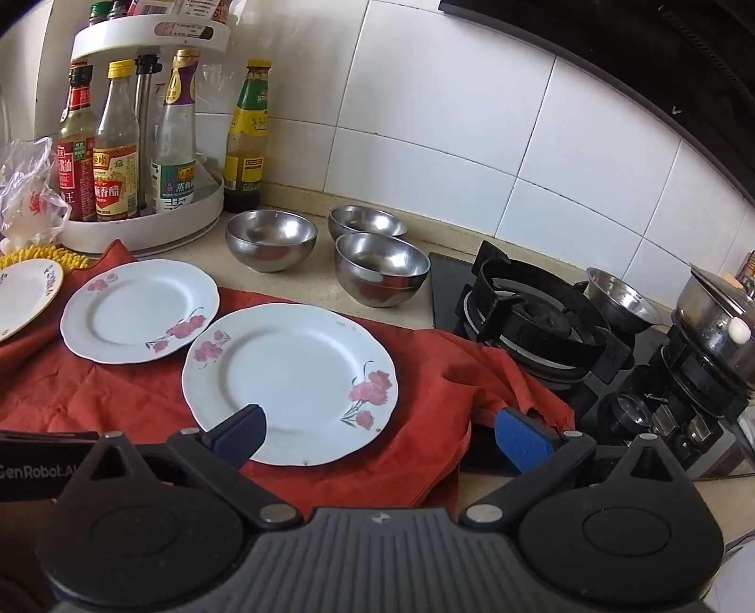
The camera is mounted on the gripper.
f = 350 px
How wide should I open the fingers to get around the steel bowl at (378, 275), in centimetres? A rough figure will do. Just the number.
11
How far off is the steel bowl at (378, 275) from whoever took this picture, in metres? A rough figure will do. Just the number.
0.35
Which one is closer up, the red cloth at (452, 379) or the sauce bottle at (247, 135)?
red cloth
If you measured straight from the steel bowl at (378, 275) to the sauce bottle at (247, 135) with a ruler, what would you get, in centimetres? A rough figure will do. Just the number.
35
